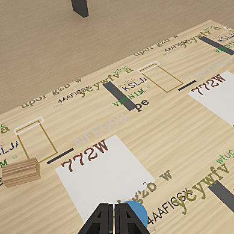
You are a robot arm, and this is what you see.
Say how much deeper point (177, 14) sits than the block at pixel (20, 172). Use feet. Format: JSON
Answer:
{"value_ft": 6}
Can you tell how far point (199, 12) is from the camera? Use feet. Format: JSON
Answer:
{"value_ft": 7}
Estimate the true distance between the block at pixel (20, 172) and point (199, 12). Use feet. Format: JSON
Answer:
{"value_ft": 7}
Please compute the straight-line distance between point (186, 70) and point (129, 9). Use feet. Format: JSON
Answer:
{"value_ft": 6}
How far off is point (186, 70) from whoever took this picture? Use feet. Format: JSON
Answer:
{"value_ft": 2}
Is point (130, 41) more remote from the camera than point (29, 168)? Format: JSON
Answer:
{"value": true}
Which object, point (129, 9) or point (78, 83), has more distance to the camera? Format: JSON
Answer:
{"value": "point (129, 9)"}
